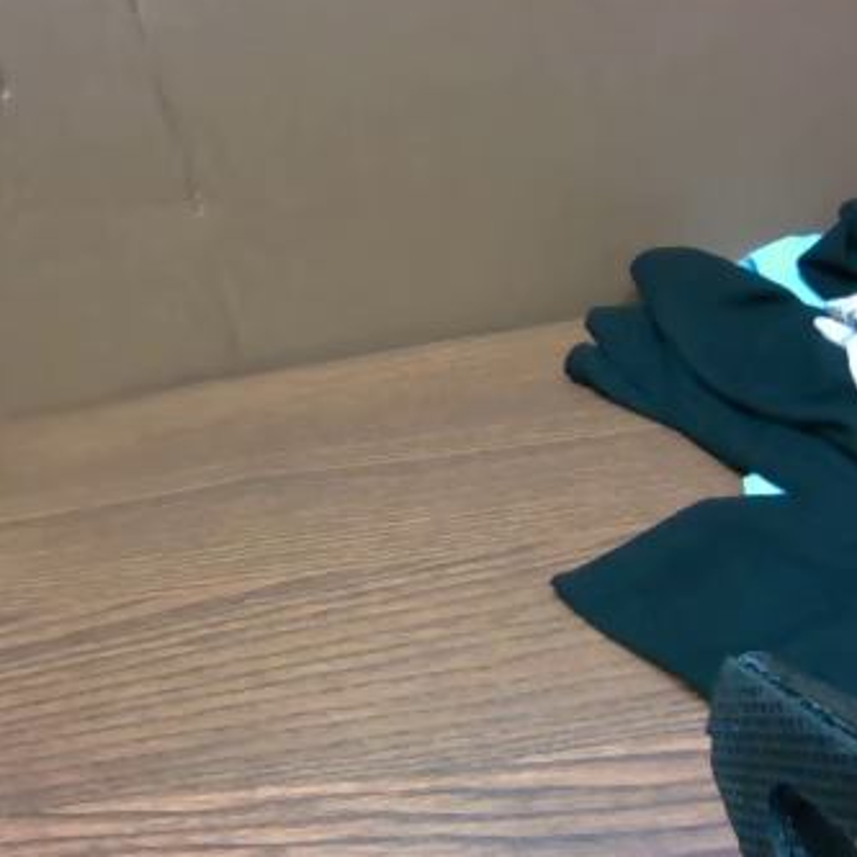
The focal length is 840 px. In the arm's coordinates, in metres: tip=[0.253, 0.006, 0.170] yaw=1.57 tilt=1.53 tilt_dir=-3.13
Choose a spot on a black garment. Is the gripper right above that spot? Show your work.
Black garment: at (809, 575)
Where the gripper would land: below the picture
Gap right in the picture ≈ 0.158 m
Gap up in the picture ≈ 0.190 m
Picture right, in the arm's axes = (cos(yaw), sin(yaw)) = (cos(1.57), sin(1.57)) = (0.001, 1.000)
Picture up, in the arm's axes = (-sin(yaw), cos(yaw)) = (-1.000, 0.001)
Move = gap right * picture right + gap up * picture up = 0.158 * (0.001, 1.000) + 0.190 * (-1.000, 0.001) = (-0.190, 0.158) m
New position = tip + move = (0.253, 0.006) + (-0.190, 0.158) = (0.063, 0.164) m
Length of the move = sqrt((-0.190)^2 + 0.158^2) = 0.247 m
Lined up (within 0.02 m)? 0.247 >= 0.02, so no
